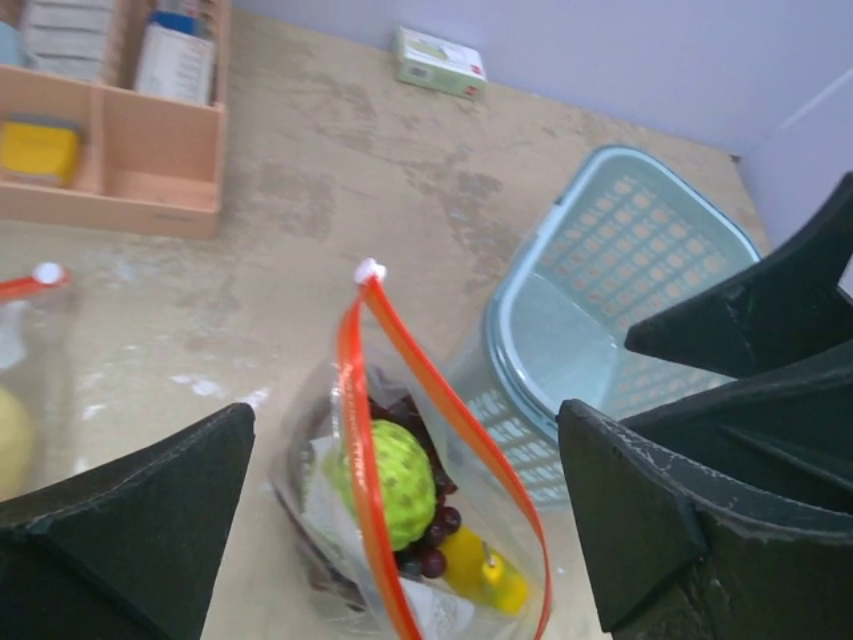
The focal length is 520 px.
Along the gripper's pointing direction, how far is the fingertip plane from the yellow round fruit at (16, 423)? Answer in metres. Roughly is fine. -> 0.07
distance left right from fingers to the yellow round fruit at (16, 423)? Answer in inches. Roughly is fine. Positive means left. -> 9
